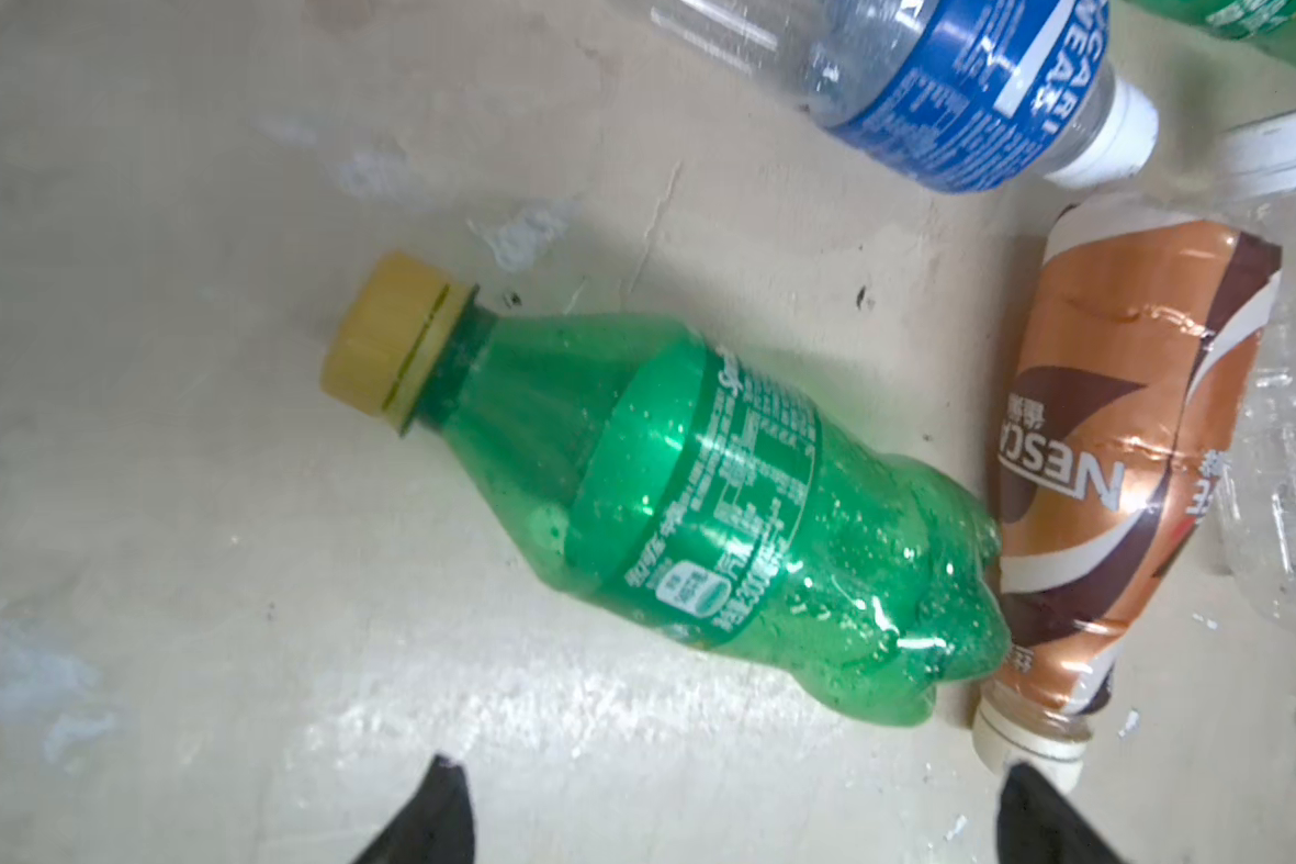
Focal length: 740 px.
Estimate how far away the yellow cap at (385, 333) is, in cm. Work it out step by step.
Physical span ~ 1.7 cm
Edges: (347, 314), (437, 359)
Apparent span = sqrt((437 - 347)**2 + (359 - 314)**2) = 101 px
Distance from the camera = focal length * physical span / apparent span = 740 * 1.7 / 101 = 12.5 cm
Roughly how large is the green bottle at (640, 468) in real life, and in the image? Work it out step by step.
Physical span ~ 15.3 cm
Edges: (353, 306), (993, 669)
Apparent span = sqrt((993 - 353)**2 + (669 - 306)**2) = 736 px
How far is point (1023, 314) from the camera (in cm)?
24.4
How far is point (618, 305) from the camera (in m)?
0.193
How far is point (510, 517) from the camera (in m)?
0.147
